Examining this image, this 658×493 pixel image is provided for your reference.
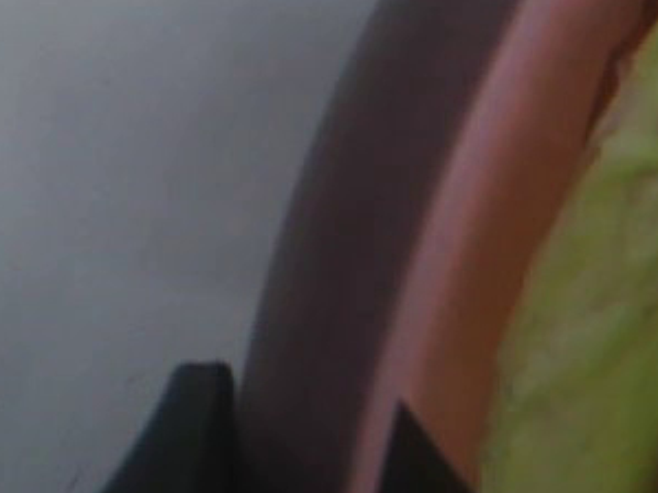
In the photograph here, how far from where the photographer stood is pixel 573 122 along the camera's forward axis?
0.407 ft

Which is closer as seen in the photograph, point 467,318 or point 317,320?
point 317,320

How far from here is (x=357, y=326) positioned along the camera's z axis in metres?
0.087

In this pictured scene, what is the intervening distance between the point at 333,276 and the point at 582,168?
46 mm

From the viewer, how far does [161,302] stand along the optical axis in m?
0.286

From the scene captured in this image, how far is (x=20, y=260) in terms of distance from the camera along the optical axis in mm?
257

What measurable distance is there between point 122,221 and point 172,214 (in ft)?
0.047

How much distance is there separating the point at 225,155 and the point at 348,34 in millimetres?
50

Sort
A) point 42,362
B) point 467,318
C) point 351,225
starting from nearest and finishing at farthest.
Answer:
1. point 351,225
2. point 467,318
3. point 42,362

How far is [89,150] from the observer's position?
26.0 cm

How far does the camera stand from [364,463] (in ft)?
0.290

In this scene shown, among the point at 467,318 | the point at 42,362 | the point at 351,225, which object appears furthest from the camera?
the point at 42,362

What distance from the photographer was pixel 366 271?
87 millimetres

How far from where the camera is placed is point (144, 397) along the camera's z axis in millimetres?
292

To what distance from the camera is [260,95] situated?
287 mm

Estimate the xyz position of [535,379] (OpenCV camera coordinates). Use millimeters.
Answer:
(23, 15, 125)

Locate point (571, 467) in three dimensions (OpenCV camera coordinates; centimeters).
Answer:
(2.7, 2.4, 12.6)

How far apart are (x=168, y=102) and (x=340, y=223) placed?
0.614 ft

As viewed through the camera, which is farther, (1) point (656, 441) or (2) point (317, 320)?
(1) point (656, 441)

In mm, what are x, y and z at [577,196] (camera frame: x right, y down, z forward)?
(27, -6, 124)

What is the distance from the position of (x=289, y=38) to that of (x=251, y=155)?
0.107ft

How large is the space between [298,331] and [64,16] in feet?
0.576
